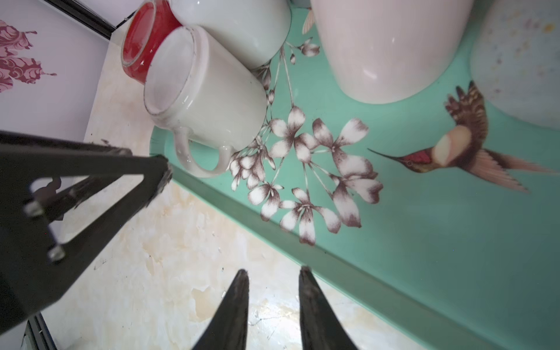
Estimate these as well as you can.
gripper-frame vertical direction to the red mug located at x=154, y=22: Up
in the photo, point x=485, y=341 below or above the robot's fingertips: Below
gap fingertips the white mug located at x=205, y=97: 12.7 cm
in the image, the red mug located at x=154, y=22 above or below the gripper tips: Above
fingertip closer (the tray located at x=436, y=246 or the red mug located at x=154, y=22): The tray
